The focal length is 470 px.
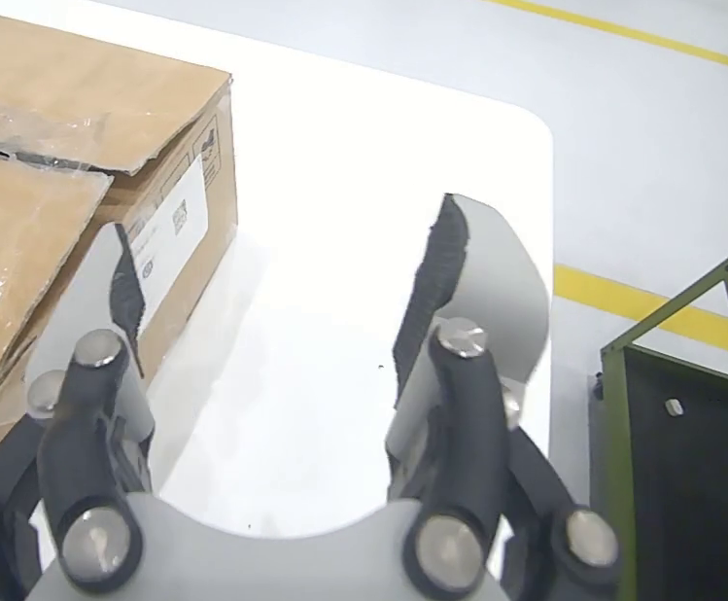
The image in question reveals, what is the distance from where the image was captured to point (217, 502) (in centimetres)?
31.4

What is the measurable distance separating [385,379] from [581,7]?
2.396 meters

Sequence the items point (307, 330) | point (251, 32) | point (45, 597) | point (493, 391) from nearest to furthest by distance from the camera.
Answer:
point (45, 597) → point (493, 391) → point (307, 330) → point (251, 32)

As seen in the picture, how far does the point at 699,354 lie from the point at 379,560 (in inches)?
56.33

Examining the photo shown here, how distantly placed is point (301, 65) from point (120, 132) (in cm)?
38.3

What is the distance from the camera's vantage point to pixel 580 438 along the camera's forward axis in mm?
1057

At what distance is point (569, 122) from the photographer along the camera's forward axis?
161.1 centimetres

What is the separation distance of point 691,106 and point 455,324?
2.222 metres

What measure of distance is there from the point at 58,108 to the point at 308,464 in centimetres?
28.0

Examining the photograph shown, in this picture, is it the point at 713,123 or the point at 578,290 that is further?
the point at 713,123

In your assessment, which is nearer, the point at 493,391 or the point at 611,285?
the point at 493,391

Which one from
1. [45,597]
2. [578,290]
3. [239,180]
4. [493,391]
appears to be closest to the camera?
[45,597]

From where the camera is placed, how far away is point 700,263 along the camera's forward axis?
1.392m

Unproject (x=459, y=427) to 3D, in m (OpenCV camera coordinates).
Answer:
(0.014, 0.020, 0.081)

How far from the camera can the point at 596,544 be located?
0.265 ft

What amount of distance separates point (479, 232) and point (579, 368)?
114.0 cm

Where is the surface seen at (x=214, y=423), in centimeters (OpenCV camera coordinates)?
(-10.9, 8.9, 33.6)

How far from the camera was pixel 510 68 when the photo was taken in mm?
1717

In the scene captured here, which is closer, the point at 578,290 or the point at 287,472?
the point at 287,472

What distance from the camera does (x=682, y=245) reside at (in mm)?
1412

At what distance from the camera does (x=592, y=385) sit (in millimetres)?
1124

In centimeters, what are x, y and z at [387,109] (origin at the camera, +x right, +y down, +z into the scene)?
(2.6, -22.0, 53.0)

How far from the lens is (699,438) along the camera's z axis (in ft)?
3.180
